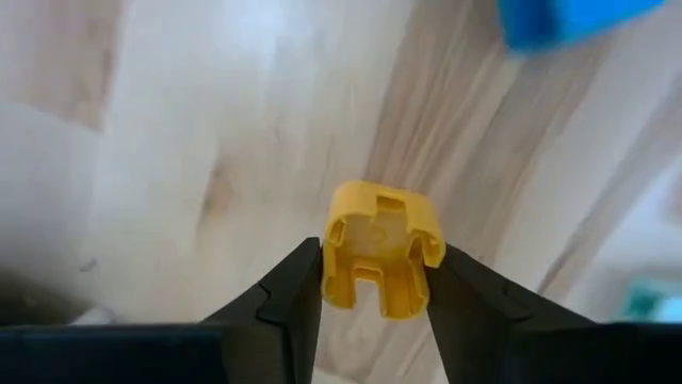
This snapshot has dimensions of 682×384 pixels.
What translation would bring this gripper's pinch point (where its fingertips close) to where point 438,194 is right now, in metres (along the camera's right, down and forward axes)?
(0.025, -0.019, 0.016)

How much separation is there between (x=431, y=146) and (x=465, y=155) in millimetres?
12

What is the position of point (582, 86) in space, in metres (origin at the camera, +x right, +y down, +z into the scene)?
(0.079, -0.035, 0.112)

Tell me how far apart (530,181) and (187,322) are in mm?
149

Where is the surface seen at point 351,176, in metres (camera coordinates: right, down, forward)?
(0.003, -0.007, 0.126)

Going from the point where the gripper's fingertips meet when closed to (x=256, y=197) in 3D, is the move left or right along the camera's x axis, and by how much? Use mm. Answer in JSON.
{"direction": "left", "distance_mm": 43}

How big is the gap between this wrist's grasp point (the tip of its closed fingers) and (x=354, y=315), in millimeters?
45

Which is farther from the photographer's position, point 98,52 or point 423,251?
point 98,52

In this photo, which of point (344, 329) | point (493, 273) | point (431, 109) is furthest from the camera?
point (344, 329)

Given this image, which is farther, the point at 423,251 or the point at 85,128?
the point at 85,128

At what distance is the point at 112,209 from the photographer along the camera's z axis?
0.135m

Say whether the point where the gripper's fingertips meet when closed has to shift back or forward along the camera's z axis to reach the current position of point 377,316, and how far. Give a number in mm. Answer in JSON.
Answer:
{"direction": "forward", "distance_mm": 33}

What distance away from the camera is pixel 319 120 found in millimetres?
121

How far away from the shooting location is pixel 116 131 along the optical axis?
0.414 feet

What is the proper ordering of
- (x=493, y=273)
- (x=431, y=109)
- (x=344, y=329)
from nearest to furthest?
(x=493, y=273)
(x=431, y=109)
(x=344, y=329)

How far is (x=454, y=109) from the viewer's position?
4.59 inches

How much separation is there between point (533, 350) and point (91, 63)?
0.500ft

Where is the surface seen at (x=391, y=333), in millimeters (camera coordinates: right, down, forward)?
(20, 58, 144)

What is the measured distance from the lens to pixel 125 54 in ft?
0.388

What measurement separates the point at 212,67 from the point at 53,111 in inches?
2.50

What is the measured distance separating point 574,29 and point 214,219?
0.418ft

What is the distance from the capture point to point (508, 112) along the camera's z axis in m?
0.116

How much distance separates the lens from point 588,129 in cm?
11.6

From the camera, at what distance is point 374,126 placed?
0.120 metres

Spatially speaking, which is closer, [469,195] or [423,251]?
[423,251]

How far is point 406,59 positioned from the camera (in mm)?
113

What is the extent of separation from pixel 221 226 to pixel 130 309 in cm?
6.0
